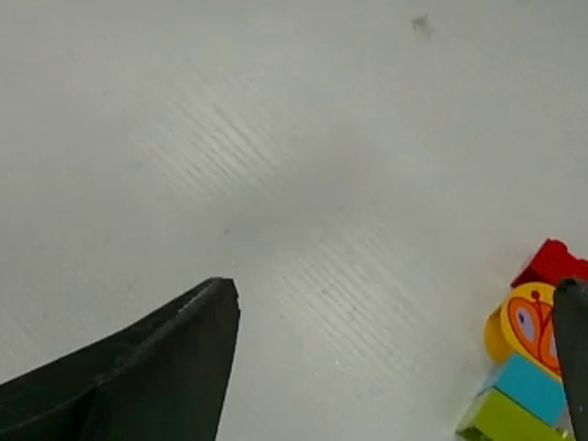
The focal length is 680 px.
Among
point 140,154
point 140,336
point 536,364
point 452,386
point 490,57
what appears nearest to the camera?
point 140,336

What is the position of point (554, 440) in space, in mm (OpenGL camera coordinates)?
(111, -95, -282)

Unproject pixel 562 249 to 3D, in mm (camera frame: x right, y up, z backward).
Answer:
(131, -15, -320)

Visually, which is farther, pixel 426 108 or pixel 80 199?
pixel 426 108

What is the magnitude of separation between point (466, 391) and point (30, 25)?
31.2cm

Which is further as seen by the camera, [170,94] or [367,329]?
[170,94]

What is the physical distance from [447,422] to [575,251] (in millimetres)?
116

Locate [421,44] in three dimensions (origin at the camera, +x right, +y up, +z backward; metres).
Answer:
(0.077, 0.107, -0.405)

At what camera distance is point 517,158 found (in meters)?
0.374

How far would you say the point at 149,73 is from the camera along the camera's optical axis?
0.392 m

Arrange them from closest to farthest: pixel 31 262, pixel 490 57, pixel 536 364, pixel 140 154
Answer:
pixel 536 364, pixel 31 262, pixel 140 154, pixel 490 57

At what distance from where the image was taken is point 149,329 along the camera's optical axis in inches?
4.58

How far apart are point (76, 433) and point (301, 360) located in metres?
0.250

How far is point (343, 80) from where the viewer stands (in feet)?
1.290

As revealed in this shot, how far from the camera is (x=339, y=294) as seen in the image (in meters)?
0.341

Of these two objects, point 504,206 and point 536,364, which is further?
point 504,206

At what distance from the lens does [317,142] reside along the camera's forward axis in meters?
0.376

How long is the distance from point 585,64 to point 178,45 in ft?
0.806

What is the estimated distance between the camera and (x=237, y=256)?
13.73 inches

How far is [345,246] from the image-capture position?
352 millimetres

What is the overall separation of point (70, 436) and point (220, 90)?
1.057 ft

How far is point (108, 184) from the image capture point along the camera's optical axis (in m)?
0.364

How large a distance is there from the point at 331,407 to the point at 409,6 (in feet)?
0.809
